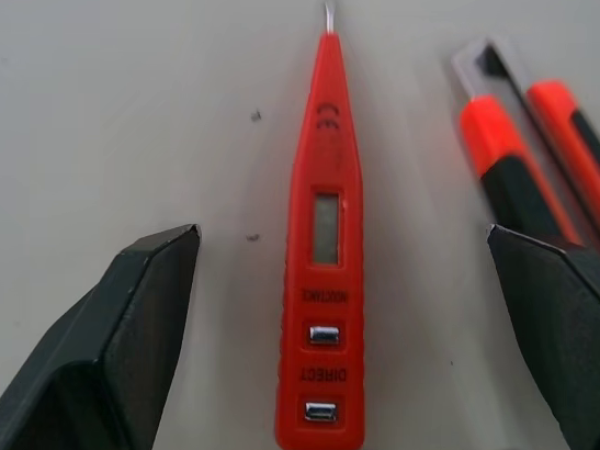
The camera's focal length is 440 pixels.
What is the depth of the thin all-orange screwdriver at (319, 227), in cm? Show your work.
True size ≈ 1.6 cm
Edges: (287, 227), (362, 227)
Size in pixels = 362 - 287 = 75 px
Distance from the camera = focal length * true size / size in pixels = 440 * 1.6 / 75 = 9.4 cm
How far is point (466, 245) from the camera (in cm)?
10.5
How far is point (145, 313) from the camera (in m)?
0.07
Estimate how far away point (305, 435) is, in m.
0.08
